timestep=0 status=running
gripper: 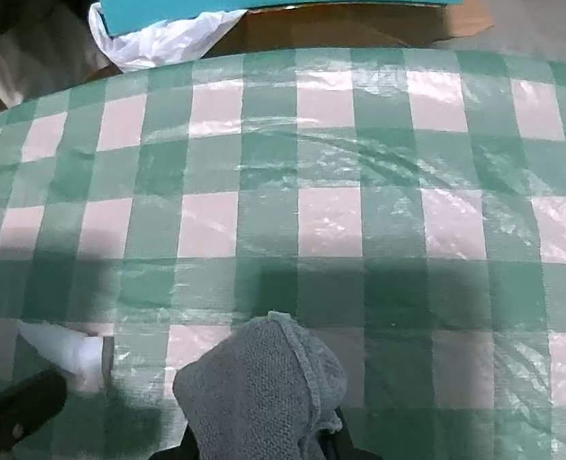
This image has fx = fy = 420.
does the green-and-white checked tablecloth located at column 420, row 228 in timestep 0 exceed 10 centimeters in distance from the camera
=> yes
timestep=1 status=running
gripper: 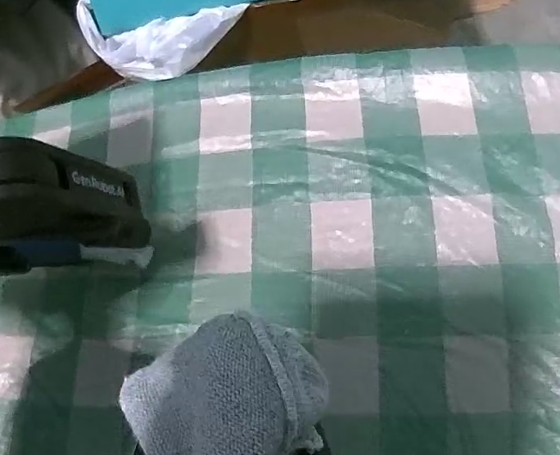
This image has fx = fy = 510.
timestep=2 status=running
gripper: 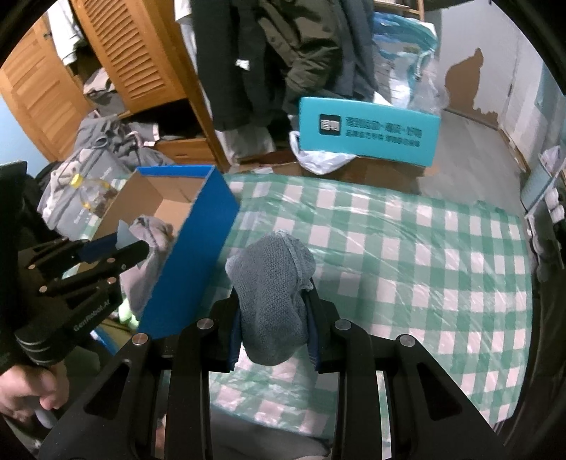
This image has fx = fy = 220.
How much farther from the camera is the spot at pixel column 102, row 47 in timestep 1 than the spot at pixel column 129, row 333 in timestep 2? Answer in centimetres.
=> 15.2
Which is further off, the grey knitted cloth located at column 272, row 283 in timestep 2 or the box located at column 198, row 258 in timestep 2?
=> box
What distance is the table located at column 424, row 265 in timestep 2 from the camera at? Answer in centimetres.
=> 28.5
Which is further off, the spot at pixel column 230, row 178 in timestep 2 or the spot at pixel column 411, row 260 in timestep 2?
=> spot at pixel column 230, row 178 in timestep 2
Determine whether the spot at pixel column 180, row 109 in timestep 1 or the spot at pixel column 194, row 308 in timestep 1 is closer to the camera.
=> spot at pixel column 194, row 308 in timestep 1
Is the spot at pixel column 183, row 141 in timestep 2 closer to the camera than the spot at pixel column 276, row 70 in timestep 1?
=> no
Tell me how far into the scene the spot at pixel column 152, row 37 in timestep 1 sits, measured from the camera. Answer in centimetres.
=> 43.0
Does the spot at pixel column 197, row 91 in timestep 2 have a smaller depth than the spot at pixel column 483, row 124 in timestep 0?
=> no
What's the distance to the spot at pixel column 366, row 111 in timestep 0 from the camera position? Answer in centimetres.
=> 21.4
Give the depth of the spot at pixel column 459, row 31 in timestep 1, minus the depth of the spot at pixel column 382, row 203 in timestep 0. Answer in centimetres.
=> 30.2
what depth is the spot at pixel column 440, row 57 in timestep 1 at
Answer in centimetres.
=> 25.7
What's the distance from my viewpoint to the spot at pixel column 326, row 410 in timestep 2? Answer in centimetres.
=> 20.0
